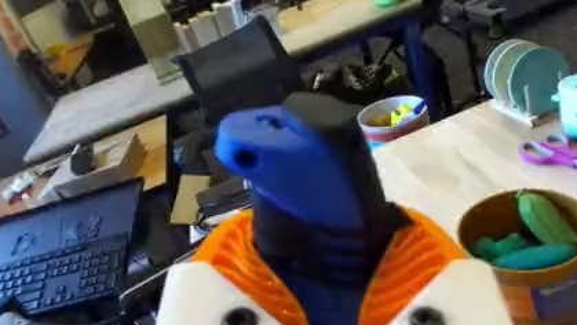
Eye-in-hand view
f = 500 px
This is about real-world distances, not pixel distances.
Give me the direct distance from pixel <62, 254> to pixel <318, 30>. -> 1.21 m
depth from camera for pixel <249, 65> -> 1.54 m
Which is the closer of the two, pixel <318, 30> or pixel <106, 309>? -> Pixel <106, 309>
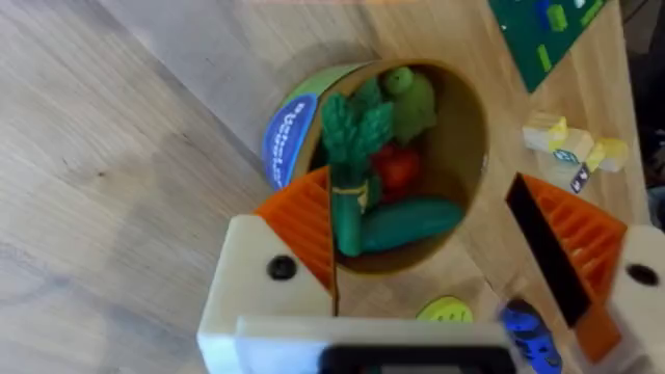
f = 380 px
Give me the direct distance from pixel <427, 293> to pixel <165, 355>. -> 0.26 m
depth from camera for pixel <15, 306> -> 0.23 m
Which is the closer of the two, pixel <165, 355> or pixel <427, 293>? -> Pixel <165, 355>
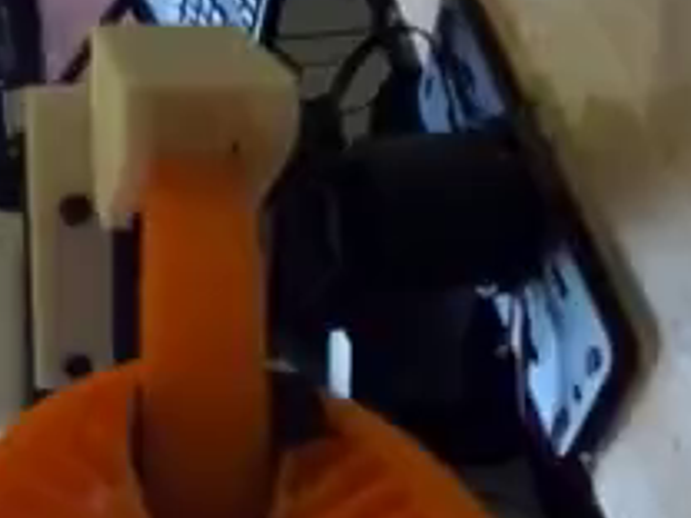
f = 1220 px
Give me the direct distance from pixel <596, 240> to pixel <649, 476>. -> 0.09 m
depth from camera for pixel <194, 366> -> 0.18 m
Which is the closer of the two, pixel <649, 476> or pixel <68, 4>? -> Pixel <649, 476>
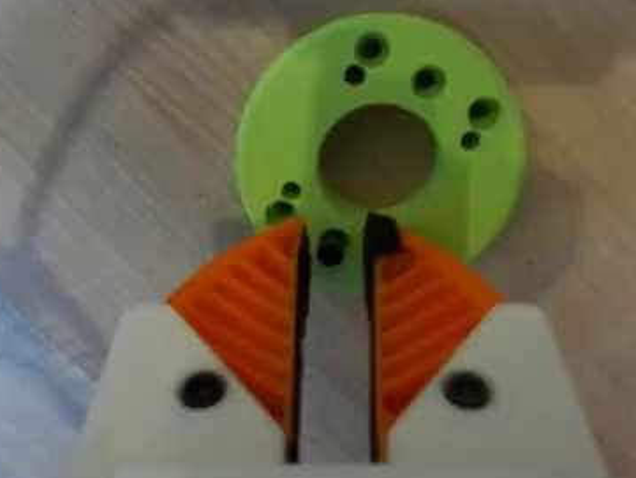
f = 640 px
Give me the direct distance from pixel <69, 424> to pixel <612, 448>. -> 0.20 m
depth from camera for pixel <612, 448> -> 0.23 m
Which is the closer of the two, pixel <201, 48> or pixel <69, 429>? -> Pixel <201, 48>
